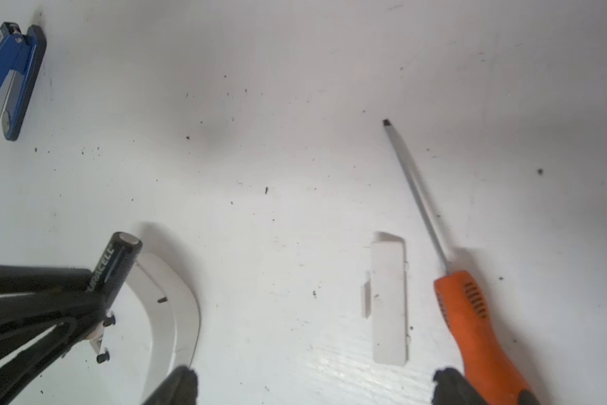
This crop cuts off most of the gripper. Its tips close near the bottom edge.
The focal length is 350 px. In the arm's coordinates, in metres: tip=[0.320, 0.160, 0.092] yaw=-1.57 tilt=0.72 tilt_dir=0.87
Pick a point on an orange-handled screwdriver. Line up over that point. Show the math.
Orange-handled screwdriver: pixel (479, 335)
Going straight down, the gripper lands at: (412, 296)
Offset right in the picture ≈ 0.033 m
Offset up in the picture ≈ -0.003 m
Picture right, in the arm's axes = (cos(yaw), sin(yaw)) = (cos(-1.57), sin(-1.57)) = (0.001, -1.000)
Picture up, in the arm's axes = (-sin(yaw), cos(yaw)) = (1.000, 0.001)
Move = offset right · picture right + offset up · picture up = 0.033 · (0.001, -1.000) + (-0.003) · (1.000, 0.001) = (-0.003, -0.033) m
Goal = tip + move = (0.320, 0.160) + (-0.003, -0.033) = (0.317, 0.127) m
Distance to move = √((-0.003)² + (-0.033)²) = 0.033 m
Lined up before moving (within 0.02 m)? 0.033 ≥ 0.02, so no
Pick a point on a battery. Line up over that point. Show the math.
Battery: pixel (116, 266)
Going straight down, the gripper lands at: (412, 296)
Offset right in the picture ≈ -0.114 m
Offset up in the picture ≈ 0.014 m
Picture right, in the arm's axes = (cos(yaw), sin(yaw)) = (cos(-1.57), sin(-1.57)) = (0.001, -1.000)
Picture up, in the arm's axes = (-sin(yaw), cos(yaw)) = (1.000, 0.001)
Move = offset right · picture right + offset up · picture up = -0.114 · (0.001, -1.000) + 0.014 · (1.000, 0.001) = (0.014, 0.114) m
Goal = tip + move = (0.320, 0.160) + (0.014, 0.114) = (0.334, 0.274) m
Distance to move = √(0.014² + 0.114²) = 0.115 m
Lined up before moving (within 0.02 m)? 0.115 ≥ 0.02, so no
